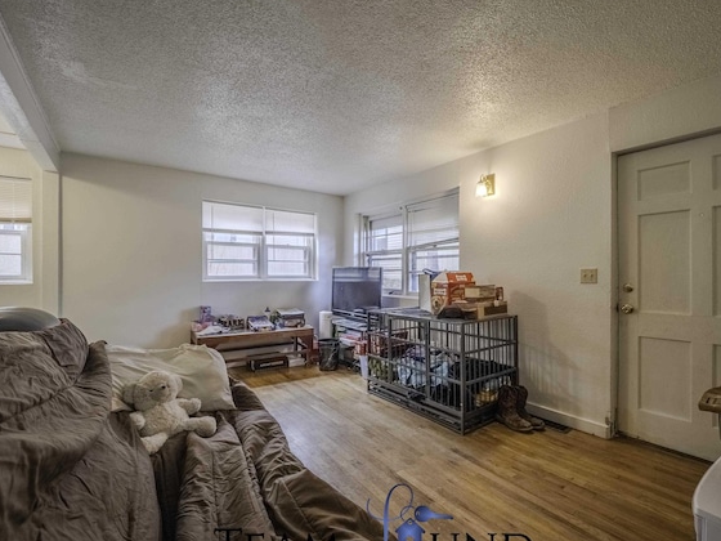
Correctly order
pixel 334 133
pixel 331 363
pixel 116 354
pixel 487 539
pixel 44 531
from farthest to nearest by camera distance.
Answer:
1. pixel 331 363
2. pixel 334 133
3. pixel 116 354
4. pixel 487 539
5. pixel 44 531

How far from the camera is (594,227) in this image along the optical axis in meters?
2.41

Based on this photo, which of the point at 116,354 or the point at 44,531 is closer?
the point at 44,531

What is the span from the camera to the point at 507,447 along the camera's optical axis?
7.32 ft

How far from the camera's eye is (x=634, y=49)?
173cm

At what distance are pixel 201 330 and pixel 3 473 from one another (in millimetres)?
3397

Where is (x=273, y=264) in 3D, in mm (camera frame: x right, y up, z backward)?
(-1172, 73, -4716)

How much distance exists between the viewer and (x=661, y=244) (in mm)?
2194

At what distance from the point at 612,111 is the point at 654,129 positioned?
0.99ft

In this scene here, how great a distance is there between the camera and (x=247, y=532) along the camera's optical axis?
2.79ft

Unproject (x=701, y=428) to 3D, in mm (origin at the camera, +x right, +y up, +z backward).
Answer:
(2086, -967, -2000)

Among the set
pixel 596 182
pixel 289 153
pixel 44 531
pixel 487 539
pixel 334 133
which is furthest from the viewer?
pixel 289 153

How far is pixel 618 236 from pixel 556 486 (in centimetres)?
171

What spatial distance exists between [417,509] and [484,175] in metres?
2.68

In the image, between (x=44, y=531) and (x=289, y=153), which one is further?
(x=289, y=153)

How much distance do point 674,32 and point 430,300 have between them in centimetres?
217

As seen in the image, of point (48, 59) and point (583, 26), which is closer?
point (583, 26)

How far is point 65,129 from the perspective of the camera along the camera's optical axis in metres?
2.91

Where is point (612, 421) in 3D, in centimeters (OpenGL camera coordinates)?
(177, -106, -231)

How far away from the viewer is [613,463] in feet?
6.57

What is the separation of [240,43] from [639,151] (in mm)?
2593

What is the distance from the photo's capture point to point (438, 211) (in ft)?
12.5

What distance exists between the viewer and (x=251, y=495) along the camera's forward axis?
3.41 feet
